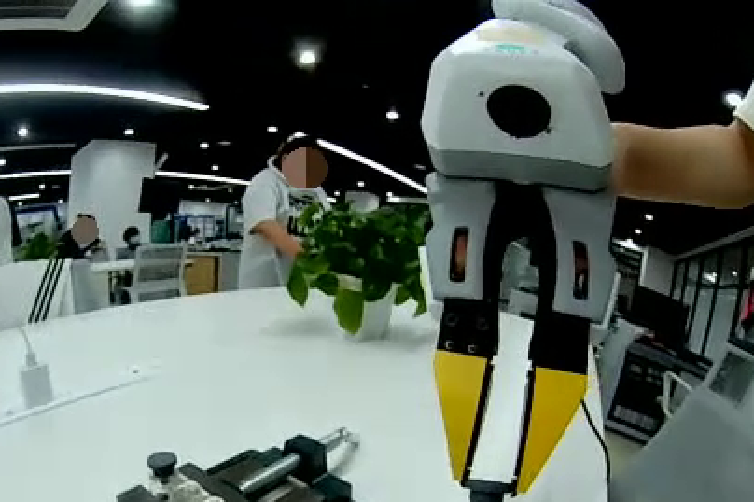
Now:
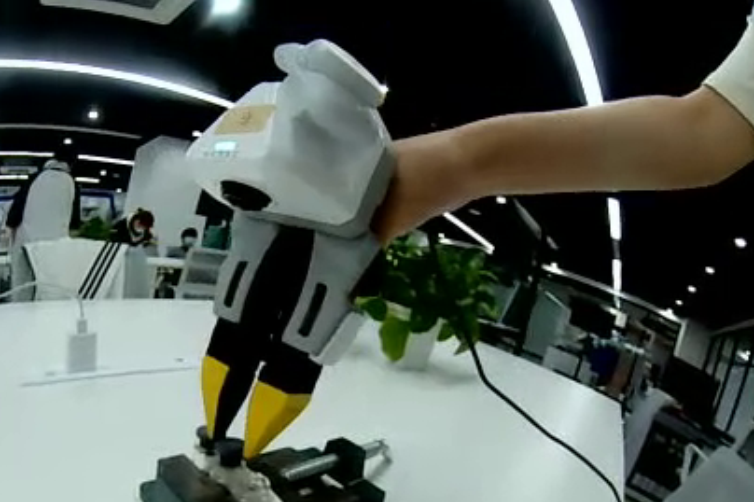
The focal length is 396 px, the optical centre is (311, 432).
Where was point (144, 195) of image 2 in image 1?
[85, 201]
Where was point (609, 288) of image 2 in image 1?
hidden
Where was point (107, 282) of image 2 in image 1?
[56, 301]
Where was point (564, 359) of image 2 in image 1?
[529, 301]
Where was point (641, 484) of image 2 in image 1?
[623, 416]
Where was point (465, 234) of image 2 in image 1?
[411, 188]
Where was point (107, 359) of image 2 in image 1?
[63, 386]
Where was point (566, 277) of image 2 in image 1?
hidden
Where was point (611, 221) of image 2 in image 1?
hidden
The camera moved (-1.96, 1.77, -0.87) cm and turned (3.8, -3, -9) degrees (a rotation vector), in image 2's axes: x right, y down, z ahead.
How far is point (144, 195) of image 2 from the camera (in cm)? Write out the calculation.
Match in image 1: (85, 201)
Lens distortion: too large to triangulate
Estimated depth ~ 436.7 cm
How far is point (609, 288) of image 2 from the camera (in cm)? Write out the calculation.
Match in image 1: hidden, so can't triangulate
Estimated depth ~ 441.9 cm
